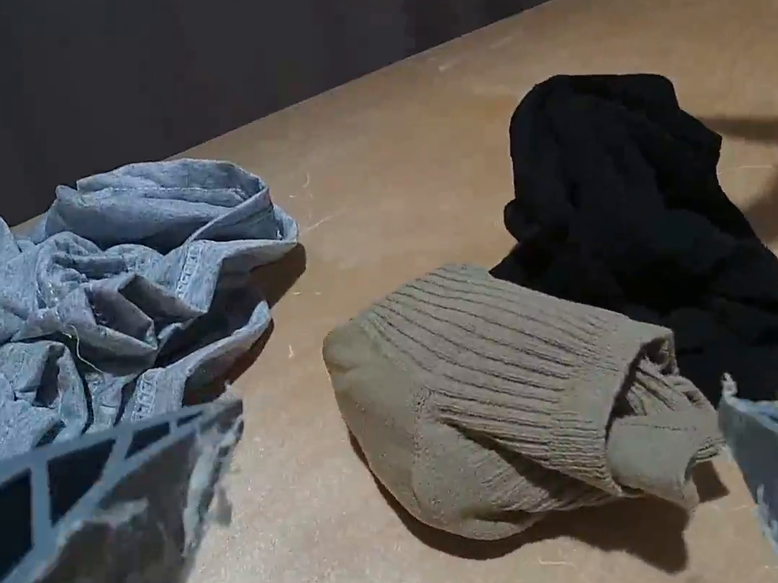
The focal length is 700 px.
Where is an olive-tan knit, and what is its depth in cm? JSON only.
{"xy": [504, 406], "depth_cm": 17.0}
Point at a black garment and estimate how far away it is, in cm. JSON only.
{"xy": [619, 218], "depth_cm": 22.2}
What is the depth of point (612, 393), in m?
0.17
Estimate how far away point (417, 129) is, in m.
0.43
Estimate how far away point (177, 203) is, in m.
0.28
